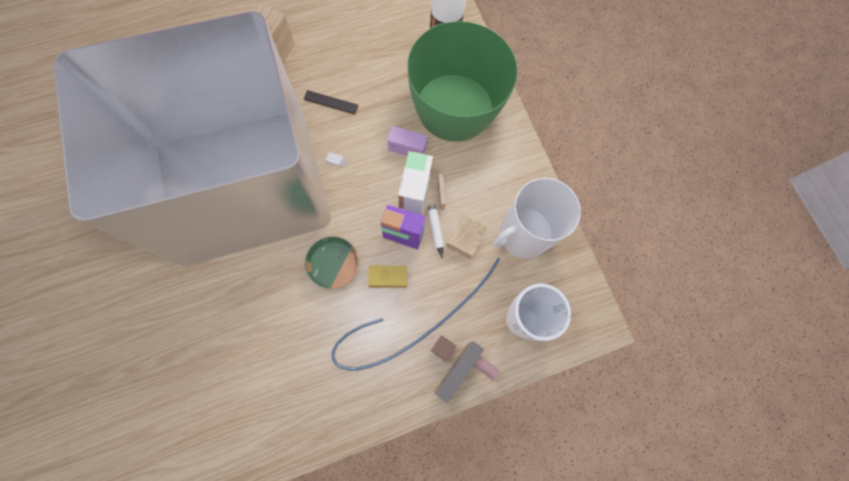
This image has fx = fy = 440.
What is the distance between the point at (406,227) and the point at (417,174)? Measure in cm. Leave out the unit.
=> 8.5
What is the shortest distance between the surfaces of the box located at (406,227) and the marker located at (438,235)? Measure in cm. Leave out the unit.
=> 1.5
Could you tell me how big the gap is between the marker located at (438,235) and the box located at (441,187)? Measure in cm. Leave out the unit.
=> 0.6
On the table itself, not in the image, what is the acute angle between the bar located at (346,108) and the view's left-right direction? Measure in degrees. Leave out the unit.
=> 16
